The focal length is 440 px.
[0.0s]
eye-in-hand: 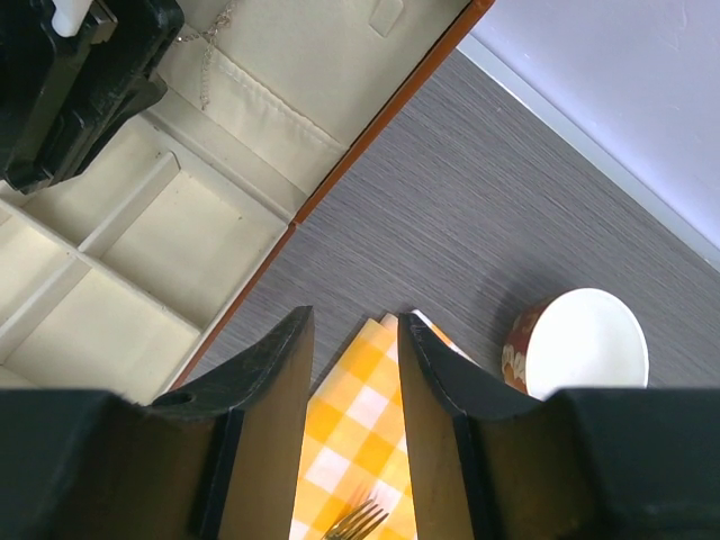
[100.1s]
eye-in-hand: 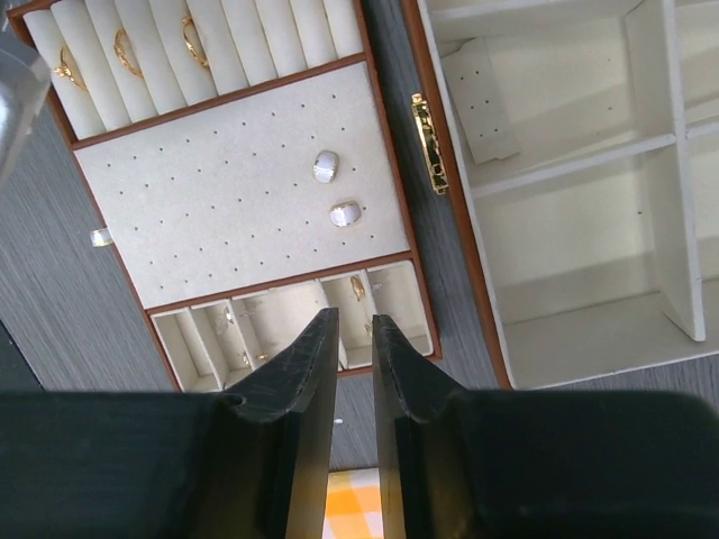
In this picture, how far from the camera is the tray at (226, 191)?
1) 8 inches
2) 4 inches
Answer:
1)
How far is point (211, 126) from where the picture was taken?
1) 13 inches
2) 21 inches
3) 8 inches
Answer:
3)
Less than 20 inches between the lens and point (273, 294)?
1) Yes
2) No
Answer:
1)
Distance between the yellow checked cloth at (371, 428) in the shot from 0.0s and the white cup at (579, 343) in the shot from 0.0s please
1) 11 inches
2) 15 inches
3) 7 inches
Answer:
3)
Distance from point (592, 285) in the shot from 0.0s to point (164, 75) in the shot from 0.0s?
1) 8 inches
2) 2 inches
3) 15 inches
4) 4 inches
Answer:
3)
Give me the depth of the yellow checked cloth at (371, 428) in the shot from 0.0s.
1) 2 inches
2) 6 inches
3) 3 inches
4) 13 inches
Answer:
4)
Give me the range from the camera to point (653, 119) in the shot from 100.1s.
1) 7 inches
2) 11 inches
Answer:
1)
